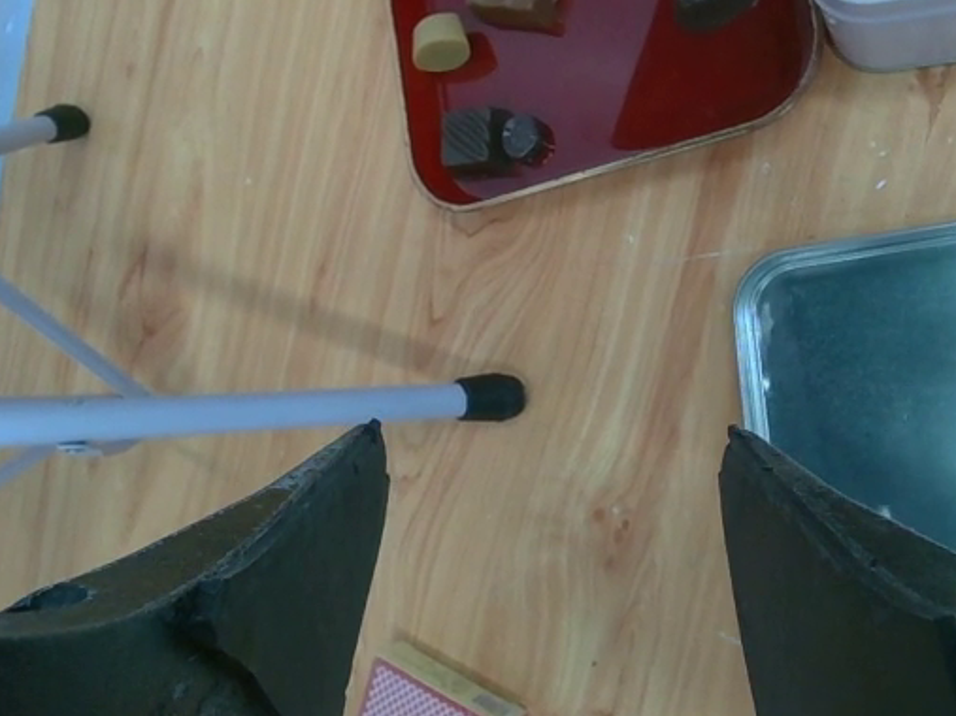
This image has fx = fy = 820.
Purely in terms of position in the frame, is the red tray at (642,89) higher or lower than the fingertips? Higher
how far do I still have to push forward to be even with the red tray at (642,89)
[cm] 19.4 cm
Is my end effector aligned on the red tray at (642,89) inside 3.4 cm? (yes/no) No
